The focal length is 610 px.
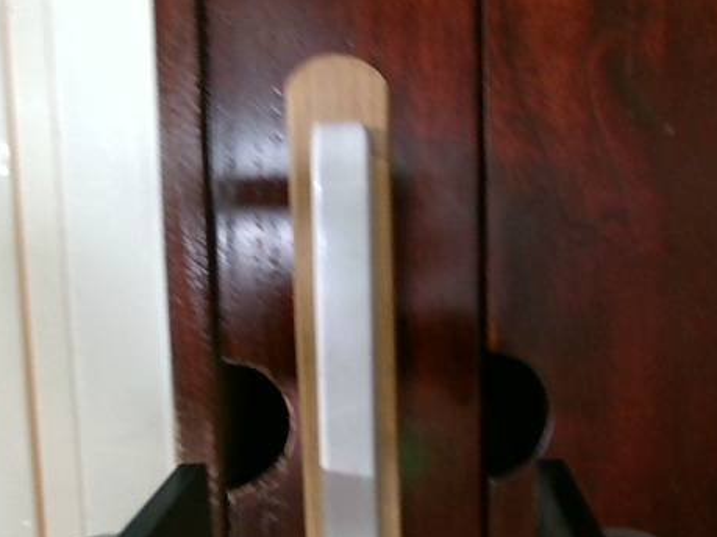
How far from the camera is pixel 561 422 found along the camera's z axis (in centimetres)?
19.0

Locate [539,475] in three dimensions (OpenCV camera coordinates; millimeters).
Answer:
(42, 48, 139)

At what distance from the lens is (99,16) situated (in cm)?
17.6

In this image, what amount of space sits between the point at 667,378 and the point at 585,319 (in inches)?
1.38

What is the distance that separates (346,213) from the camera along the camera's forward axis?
5.97 inches

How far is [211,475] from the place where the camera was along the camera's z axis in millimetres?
193

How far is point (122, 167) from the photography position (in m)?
0.182

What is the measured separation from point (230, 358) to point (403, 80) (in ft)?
0.323

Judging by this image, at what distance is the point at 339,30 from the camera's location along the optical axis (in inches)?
6.91

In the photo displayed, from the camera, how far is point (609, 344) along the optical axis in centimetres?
18.7

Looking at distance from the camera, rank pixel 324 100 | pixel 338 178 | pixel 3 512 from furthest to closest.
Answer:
1. pixel 3 512
2. pixel 324 100
3. pixel 338 178

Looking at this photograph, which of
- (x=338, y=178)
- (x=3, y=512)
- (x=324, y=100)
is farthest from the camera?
(x=3, y=512)

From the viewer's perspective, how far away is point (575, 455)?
19.1 centimetres

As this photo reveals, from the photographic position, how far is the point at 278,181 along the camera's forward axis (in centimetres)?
18.1

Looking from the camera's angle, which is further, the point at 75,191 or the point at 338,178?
the point at 75,191

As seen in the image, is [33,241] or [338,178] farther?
[33,241]

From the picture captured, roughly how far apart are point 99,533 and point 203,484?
0.232 ft

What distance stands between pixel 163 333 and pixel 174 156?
5.3cm

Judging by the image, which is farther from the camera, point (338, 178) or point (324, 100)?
point (324, 100)

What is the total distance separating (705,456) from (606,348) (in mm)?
52

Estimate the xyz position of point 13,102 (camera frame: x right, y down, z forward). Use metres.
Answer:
(-0.098, -0.047, 0.179)

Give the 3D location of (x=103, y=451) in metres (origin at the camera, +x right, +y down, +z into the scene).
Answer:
(-0.077, 0.056, 0.193)

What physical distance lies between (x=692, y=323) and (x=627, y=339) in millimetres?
23
